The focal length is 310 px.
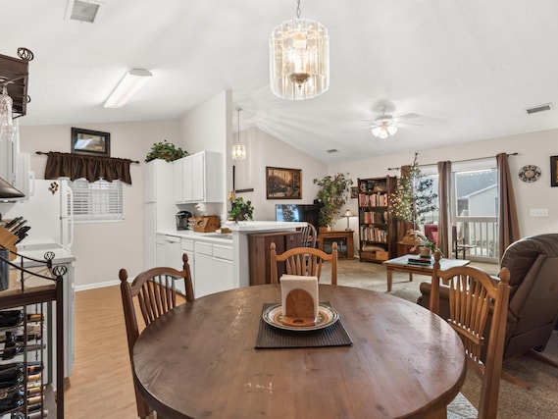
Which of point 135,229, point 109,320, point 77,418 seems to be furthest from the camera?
point 135,229

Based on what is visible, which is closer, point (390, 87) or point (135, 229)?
point (390, 87)

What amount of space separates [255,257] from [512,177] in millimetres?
4638

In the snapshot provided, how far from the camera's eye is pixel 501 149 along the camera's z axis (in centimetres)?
524

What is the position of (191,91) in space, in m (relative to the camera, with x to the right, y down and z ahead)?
(-1.22, -1.66, 4.44)

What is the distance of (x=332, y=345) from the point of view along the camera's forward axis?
1060 mm

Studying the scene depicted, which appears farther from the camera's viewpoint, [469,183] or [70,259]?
[469,183]

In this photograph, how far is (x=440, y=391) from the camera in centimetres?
80

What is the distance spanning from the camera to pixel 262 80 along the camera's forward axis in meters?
4.35

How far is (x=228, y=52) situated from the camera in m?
3.39

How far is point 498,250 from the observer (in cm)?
523

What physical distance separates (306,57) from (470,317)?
1682 millimetres

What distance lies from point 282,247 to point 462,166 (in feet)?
13.8

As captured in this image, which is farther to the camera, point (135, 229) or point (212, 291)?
point (135, 229)

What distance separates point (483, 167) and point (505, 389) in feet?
15.2

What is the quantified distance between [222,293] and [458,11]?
10.2 feet

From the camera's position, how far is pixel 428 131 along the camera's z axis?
17.7 feet

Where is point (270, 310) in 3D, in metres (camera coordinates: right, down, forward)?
(-0.04, 0.45, 1.40)

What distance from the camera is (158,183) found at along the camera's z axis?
519cm

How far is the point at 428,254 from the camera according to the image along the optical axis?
4.16 m

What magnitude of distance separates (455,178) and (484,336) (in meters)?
4.73

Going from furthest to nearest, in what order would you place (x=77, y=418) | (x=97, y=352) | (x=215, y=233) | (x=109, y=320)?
1. (x=215, y=233)
2. (x=109, y=320)
3. (x=97, y=352)
4. (x=77, y=418)

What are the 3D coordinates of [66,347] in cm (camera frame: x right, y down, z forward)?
(-151, 98, 228)
